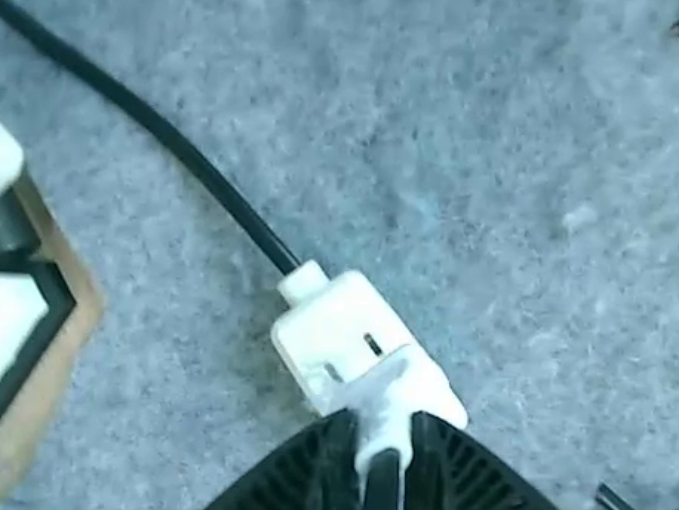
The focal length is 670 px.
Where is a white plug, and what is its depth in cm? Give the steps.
Location: (352, 356)
Opposite edges: (309, 398), (409, 329)
Apparent size = sqrt((409 - 309)**2 + (398 - 329)**2) = 121 px
Real size ~ 2.9 cm
Distance from the camera = focal length * real size / apparent size = 670 * 2.9 / 121 = 16.1 cm
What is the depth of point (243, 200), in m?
0.176
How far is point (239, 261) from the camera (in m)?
0.178
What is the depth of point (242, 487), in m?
0.101
